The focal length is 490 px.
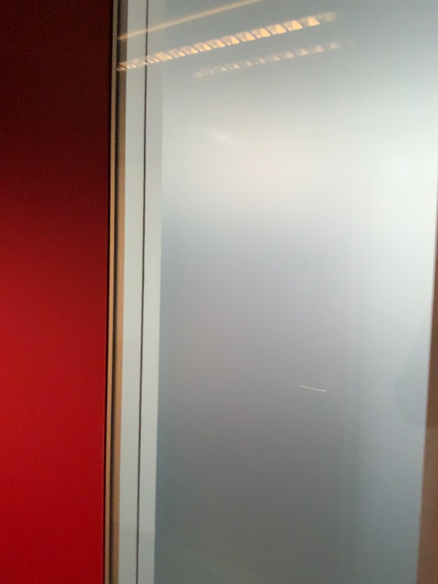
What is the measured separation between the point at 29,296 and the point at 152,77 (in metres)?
0.41

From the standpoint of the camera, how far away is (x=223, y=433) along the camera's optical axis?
0.75 meters

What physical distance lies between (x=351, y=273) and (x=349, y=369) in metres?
0.13

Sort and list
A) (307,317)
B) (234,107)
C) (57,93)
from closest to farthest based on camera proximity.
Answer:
(307,317) → (234,107) → (57,93)

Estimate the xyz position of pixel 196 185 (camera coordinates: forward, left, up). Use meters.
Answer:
(0.76, 0.03, 0.16)

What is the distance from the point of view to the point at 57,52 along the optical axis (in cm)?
77

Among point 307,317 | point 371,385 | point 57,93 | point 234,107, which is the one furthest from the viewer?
point 57,93

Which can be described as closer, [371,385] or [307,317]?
[371,385]

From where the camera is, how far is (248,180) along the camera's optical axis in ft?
2.35

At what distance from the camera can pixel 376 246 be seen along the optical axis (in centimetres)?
62

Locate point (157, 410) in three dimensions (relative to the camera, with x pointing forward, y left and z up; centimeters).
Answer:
(81, 10, -21)

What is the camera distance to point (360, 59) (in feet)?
2.04

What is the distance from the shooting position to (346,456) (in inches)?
25.6

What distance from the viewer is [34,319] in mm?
821

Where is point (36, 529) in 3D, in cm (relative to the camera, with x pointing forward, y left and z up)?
(83, 31, -42)

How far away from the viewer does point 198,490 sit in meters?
0.78

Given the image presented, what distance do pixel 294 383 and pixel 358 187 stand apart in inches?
11.1

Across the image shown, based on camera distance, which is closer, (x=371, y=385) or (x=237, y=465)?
(x=371, y=385)

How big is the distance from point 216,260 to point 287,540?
1.39 feet

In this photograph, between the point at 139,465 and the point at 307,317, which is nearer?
the point at 307,317

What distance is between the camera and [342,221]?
2.12 feet

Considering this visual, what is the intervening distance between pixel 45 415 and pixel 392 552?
56 centimetres

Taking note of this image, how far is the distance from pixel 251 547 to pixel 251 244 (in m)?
0.46
